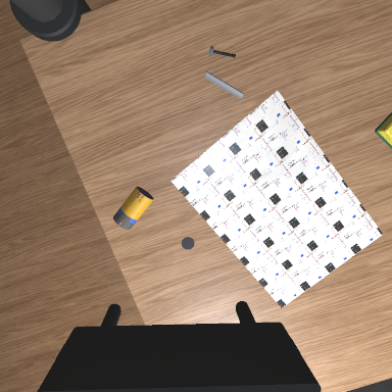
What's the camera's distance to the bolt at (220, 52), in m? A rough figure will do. The depth is 0.39 m.
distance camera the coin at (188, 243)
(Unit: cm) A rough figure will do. The camera is 45 cm from the coin at (188, 243).
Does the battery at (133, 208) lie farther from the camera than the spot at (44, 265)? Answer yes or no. No.
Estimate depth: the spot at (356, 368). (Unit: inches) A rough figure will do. Looks like 20 in.
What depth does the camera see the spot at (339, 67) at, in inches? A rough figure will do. The camera is 16 in from the spot at (339, 67).
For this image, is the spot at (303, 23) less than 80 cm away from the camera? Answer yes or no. Yes.
